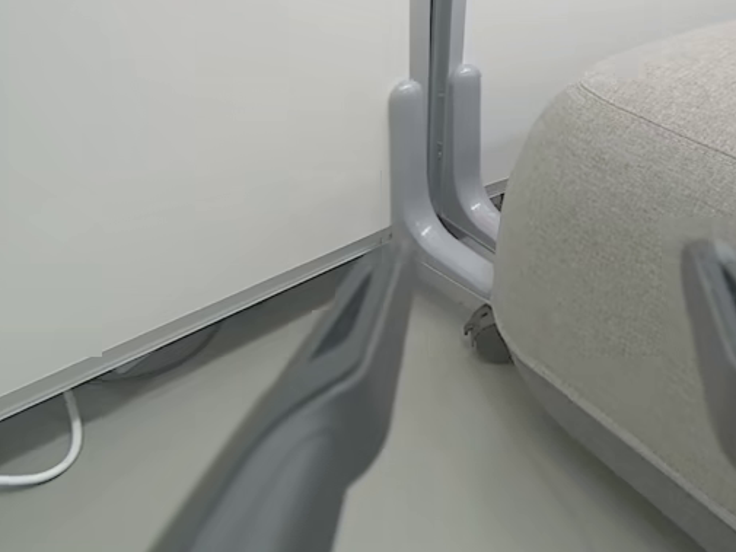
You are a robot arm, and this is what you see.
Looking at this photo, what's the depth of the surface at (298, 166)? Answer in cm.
About 68.2 centimetres
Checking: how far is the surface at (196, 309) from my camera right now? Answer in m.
About 0.696 metres
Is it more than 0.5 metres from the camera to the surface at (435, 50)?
Yes
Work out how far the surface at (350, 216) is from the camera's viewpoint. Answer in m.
About 0.754 metres
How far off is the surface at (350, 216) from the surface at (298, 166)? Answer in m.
About 0.094 metres
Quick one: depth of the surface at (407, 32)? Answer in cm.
About 67.7 centimetres
